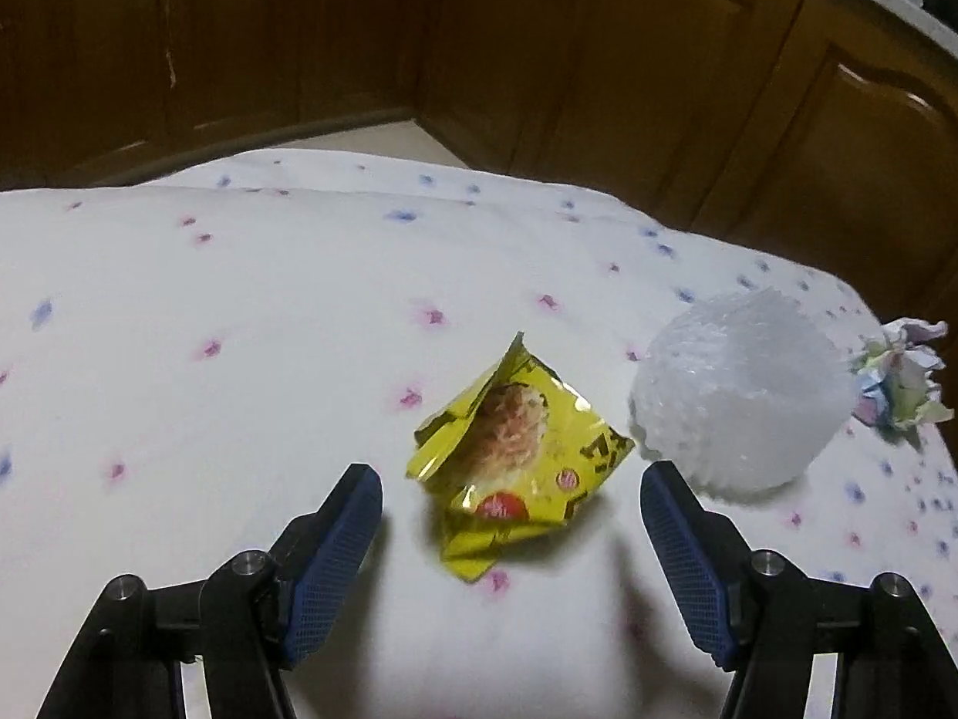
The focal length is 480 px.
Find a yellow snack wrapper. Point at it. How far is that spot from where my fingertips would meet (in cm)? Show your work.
Where the fingertips would meet: at (507, 472), depth: about 13.1 cm
Yellow snack wrapper: at (511, 458), depth: about 11.6 cm
Forward = object depth - fingertip depth = 11.6 - 13.1 = -1.5 cm
Right of the fingertips: about 0.1 cm
Down from the fingertips: about -0.7 cm
Distance = sqrt(forward^2 + right^2 + down^2) = sqrt((-1.5)^2 + 0.1^2 + (-0.7)^2) = 1.7 cm
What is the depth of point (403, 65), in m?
1.14
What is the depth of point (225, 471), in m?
0.12
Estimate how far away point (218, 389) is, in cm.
14.0
